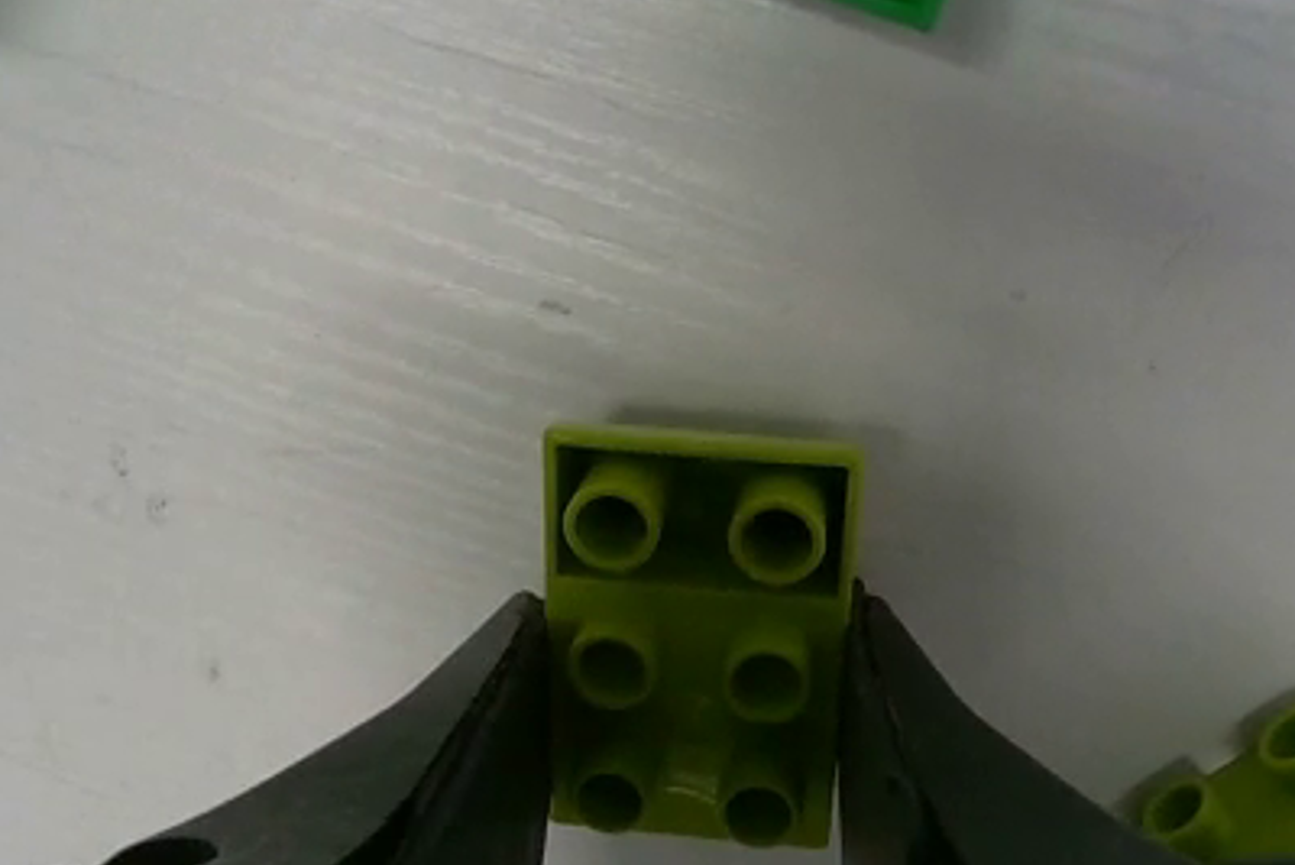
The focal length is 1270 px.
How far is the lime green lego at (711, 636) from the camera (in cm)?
13.1
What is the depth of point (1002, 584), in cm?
14.8
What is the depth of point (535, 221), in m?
0.136
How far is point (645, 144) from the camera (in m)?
0.132
